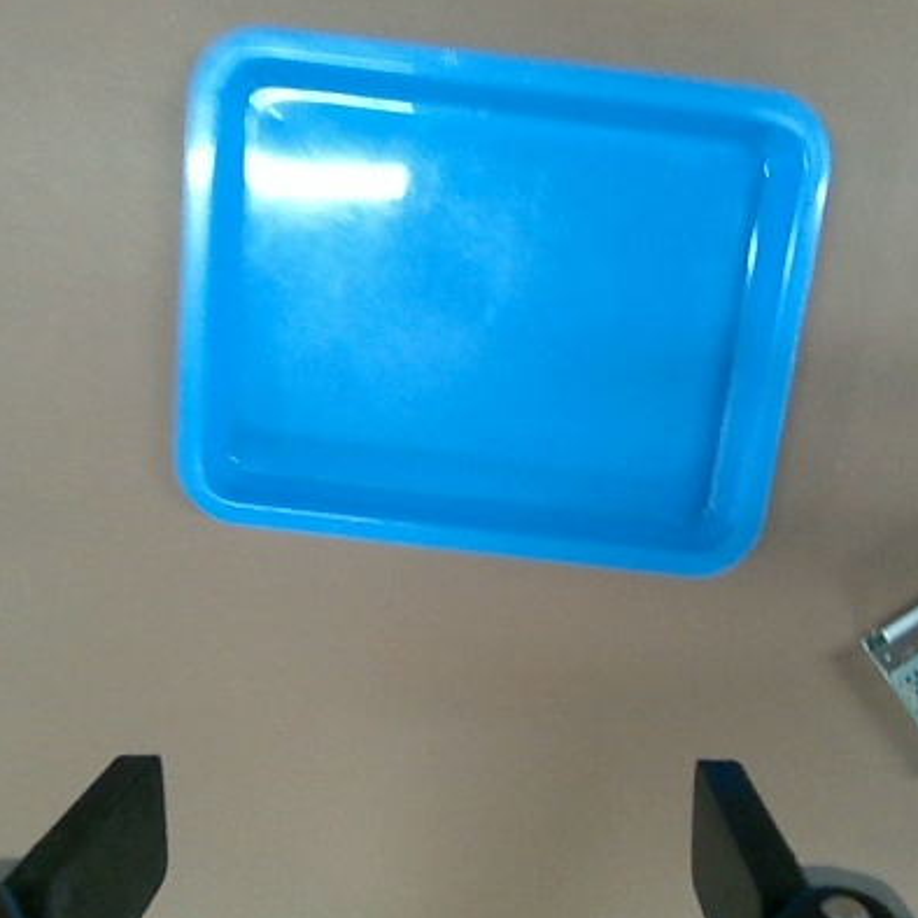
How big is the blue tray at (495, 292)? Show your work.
Physical span ≈ 33.0 cm
Edges: (185, 267), (796, 339)
Span in the image = sqrt((796 - 185)^2 + (339 - 267)^2) = 615 px
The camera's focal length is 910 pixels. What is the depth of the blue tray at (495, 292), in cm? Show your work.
Depth = focal length * physical span / span in the image = 910 * 33.0 / 615 = 48.8 cm
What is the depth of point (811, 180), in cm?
46.7
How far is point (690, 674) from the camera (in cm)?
56.3
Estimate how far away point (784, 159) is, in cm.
47.9
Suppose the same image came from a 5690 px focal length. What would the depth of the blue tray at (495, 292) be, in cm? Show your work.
Depth = focal length * physical span / span in the image = 5690 * 33.0 / 615 = 305.3 cm
